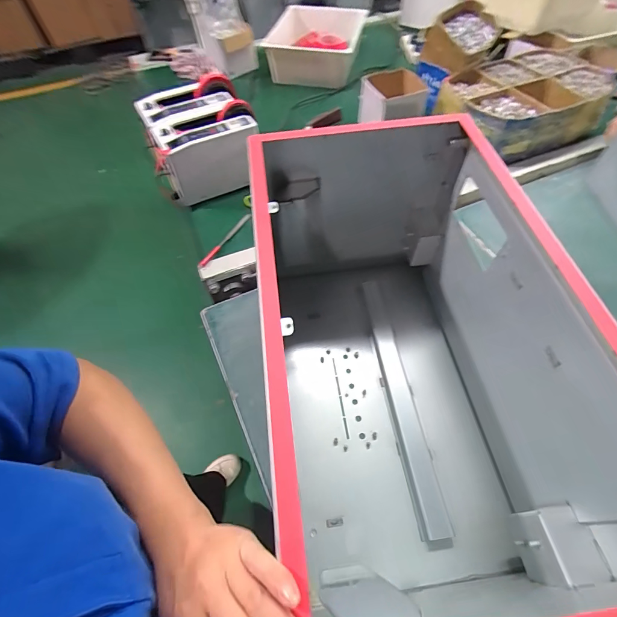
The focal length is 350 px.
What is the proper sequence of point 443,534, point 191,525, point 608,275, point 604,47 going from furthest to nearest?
1. point 604,47
2. point 608,275
3. point 443,534
4. point 191,525

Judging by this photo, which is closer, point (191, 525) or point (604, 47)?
point (191, 525)

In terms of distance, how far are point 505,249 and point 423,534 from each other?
39.3cm

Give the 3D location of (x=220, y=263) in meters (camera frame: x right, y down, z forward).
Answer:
(-0.182, -0.094, 0.733)

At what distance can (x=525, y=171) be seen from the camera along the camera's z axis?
2.983 feet

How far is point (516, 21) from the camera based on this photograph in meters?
1.054

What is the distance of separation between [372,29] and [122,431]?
1.613 metres

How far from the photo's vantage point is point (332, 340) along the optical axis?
0.656m

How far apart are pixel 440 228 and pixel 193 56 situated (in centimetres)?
121.5

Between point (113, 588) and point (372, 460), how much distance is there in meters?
0.394

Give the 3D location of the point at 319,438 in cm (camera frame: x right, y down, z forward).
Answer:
(1.8, 20.5, 55.7)

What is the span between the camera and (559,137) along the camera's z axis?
902 mm

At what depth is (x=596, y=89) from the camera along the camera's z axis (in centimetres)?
89.5

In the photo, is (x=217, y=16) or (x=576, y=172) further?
(x=217, y=16)

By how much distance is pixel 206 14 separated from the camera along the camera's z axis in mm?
1051

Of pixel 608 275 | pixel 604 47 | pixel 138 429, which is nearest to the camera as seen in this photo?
pixel 138 429

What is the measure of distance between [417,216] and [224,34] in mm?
985

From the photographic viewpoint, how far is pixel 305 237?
23.42 inches

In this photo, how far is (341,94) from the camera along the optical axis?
109.7 centimetres

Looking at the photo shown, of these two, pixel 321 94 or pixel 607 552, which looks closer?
pixel 607 552

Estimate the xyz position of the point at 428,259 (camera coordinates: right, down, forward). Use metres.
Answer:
(0.216, -0.089, 0.637)

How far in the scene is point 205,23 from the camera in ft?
3.622

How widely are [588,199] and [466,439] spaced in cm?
62.3
